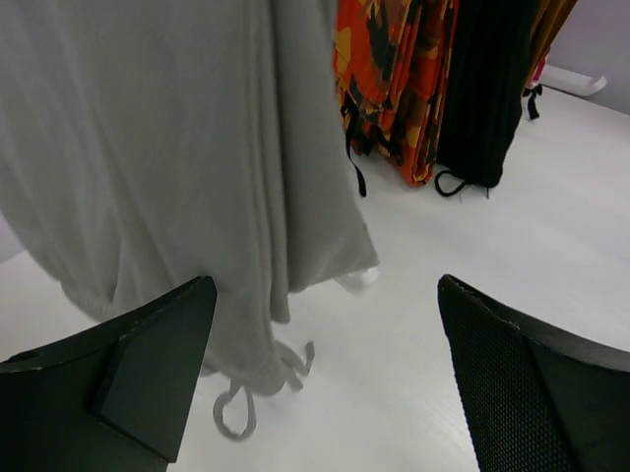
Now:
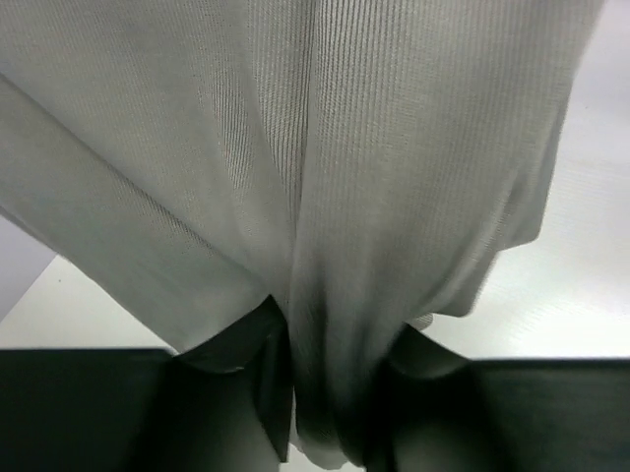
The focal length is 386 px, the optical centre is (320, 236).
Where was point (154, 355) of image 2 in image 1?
on the gripper
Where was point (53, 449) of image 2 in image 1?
on the gripper
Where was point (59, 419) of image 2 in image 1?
on the gripper
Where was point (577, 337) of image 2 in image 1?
out of view
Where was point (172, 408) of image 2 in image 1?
on the gripper
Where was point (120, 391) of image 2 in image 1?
on the gripper
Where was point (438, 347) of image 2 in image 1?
on the gripper
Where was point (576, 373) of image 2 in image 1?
on the gripper
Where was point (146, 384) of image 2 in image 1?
on the gripper
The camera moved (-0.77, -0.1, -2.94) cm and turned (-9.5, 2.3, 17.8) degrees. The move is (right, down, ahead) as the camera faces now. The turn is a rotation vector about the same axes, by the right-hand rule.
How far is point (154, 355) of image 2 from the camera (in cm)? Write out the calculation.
Match in image 1: it moves with the camera, so can't triangulate
Estimated depth ≈ 3.7 cm
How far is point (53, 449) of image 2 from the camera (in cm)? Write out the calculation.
Match in image 1: it moves with the camera, so can't triangulate
Estimated depth ≈ 3.0 cm
